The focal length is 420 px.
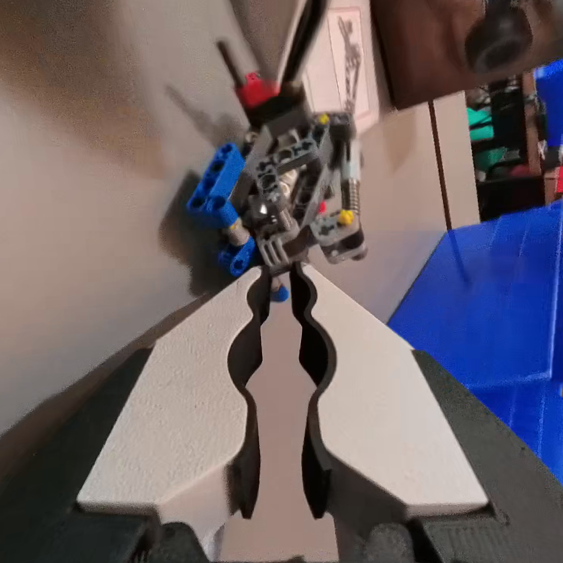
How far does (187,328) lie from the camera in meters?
0.101

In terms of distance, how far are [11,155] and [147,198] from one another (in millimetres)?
41

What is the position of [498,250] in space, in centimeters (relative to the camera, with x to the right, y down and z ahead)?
(17.7, -2.3, 33.9)

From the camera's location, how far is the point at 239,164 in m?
0.145

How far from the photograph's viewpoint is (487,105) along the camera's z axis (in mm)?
2396

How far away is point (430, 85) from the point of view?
0.308 metres

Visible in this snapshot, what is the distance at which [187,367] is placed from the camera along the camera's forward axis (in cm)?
8.8

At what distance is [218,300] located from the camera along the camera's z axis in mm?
111

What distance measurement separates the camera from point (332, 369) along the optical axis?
88 mm

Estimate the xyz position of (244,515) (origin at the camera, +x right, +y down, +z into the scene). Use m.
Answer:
(-0.015, 0.095, 0.162)

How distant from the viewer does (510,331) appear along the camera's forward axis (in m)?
0.227

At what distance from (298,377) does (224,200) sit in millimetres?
105

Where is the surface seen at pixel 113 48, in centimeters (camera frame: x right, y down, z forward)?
(-5.2, -7.2, 13.4)

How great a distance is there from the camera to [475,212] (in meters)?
0.572
